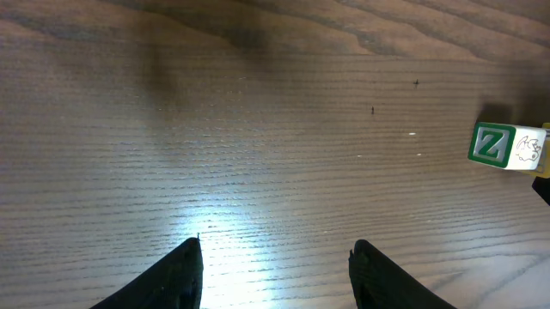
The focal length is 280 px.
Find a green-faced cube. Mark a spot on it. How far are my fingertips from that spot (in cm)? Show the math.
Where the fingertips would meet: at (274, 253), depth: about 9.5 cm
Green-faced cube: at (507, 145), depth: about 19.2 cm
Forward = object depth - fingertip depth = 19.2 - 9.5 = 9.7 cm
Right of the fingertips: about 16.1 cm
Down from the fingertips: about -4.0 cm
Total distance = sqrt(forward^2 + right^2 + down^2) = sqrt(9.7^2 + 16.1^2 + (-4.0)^2) = 19.2 cm
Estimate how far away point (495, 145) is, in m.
0.20
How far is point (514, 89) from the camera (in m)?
0.22
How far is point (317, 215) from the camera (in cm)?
19.2
